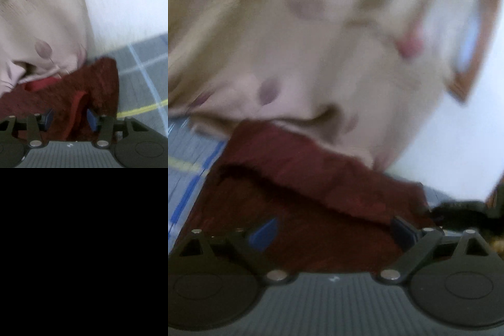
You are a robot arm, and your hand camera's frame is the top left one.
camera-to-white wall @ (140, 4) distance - 220 mm.
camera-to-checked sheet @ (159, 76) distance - 188 mm.
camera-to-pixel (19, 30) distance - 277 mm.
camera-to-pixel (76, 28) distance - 273 mm.
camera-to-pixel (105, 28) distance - 290 mm.
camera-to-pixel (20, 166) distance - 37 mm.
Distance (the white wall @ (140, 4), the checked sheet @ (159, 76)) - 197 mm.
